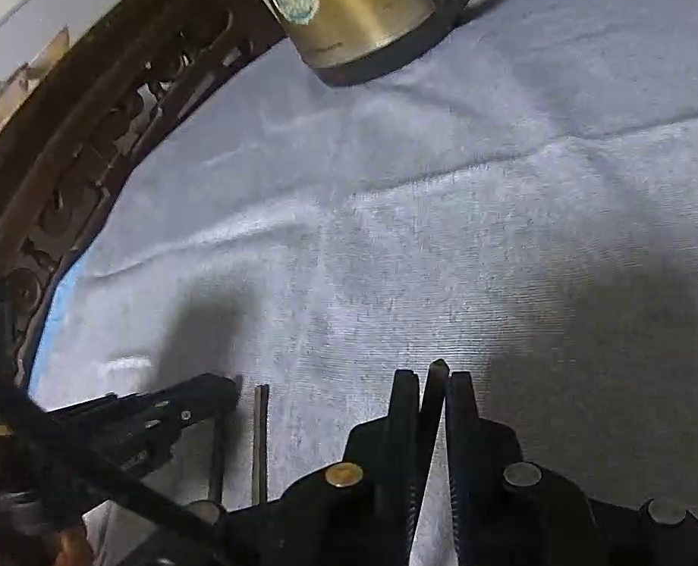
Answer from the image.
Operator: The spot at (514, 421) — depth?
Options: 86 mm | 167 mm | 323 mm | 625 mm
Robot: 167 mm
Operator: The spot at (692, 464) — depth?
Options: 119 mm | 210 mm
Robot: 119 mm
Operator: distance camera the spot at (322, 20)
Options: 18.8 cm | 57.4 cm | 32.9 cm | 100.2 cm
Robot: 32.9 cm
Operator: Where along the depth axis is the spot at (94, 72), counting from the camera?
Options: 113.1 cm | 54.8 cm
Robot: 54.8 cm
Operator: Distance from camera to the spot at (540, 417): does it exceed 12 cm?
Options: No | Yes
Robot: Yes
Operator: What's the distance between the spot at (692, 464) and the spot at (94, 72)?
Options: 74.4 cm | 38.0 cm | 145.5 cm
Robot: 74.4 cm
